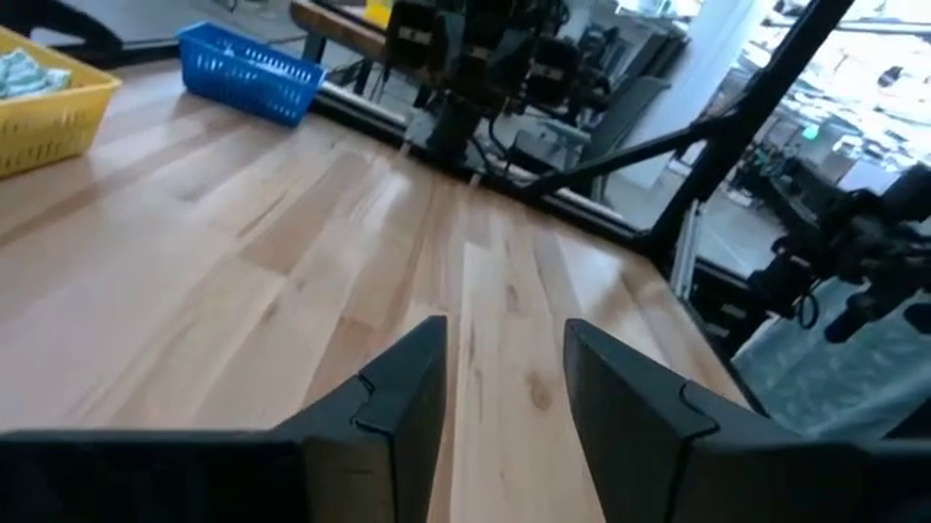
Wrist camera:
- Do we move right or left to line up with the yellow bin at <50, 122>?
- left
- What is the depth value of the yellow bin at <50, 122>? No need to be exact. Write numbers in words.
- thirty centimetres
